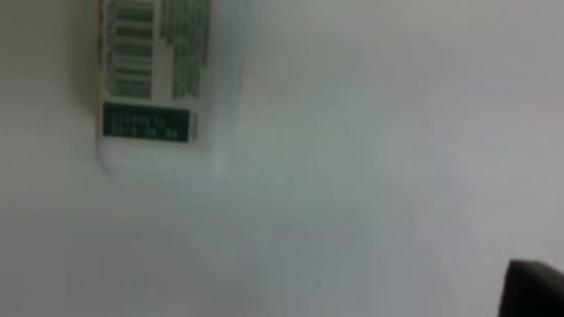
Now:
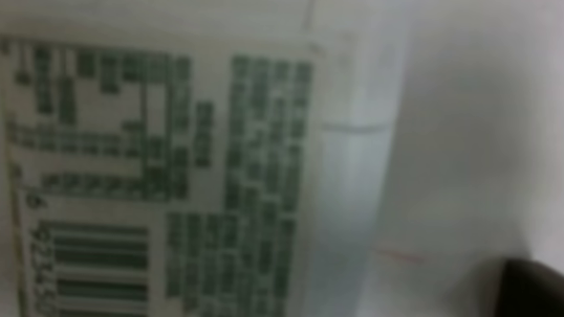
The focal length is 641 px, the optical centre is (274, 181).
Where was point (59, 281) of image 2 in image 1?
[117, 28]
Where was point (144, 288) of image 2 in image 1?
[151, 32]
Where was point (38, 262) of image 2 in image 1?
[109, 19]
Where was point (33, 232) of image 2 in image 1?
[108, 5]
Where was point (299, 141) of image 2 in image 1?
out of view
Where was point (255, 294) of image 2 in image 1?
[196, 36]
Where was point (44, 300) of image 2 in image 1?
[110, 38]
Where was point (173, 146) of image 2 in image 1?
out of view
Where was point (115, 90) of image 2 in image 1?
out of view
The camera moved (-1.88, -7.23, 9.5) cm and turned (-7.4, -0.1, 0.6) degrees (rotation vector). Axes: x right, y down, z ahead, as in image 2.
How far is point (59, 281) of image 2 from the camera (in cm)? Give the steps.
In image 1: (117, 28)
Lens distortion: small
With the camera's turn undone = (117, 28) rotated by (7.4, 0.1, -0.6) degrees = (110, -61)
Shift in y = -61 - 281 = -342 px
Pixels from centre = -61 - 181 = -242 px
Depth = (focal length * move down - pixels from centre * move ahead) / shift = (641 * (-7.23) - (-242) * 9.5) / (-342) = (-4634.43 - (-2299)) / (-342) = -2335.43 / (-342) = 6.8 cm
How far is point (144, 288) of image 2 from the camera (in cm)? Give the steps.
In image 1: (151, 32)
Lens distortion: small
With the camera's turn undone = (151, 32) rotated by (7.4, 0.1, -0.6) degrees = (145, -57)
Shift in y = -57 - 288 = -345 px
Pixels from centre = -57 - 181 = -238 px
Depth = (focal length * move down - pixels from centre * move ahead) / shift = (641 * (-7.23) - (-238) * 9.5) / (-345) = (-4634.43 - (-2261)) / (-345) = -2373.43 / (-345) = 6.9 cm
